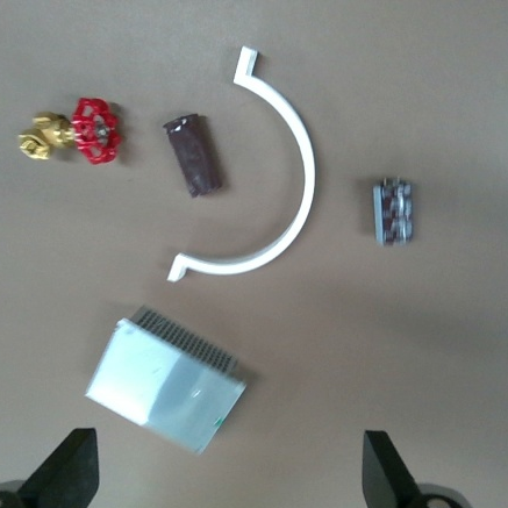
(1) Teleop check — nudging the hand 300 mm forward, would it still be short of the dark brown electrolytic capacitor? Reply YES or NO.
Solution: NO
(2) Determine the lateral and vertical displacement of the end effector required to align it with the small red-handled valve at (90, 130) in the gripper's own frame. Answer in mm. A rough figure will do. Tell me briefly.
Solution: It's 117 mm left and 162 mm up.
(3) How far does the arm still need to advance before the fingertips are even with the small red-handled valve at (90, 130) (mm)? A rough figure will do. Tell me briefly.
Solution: Still 190 mm.
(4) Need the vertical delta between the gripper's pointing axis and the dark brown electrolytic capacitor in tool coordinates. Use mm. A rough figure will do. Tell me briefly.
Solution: Target offset 163 mm up.
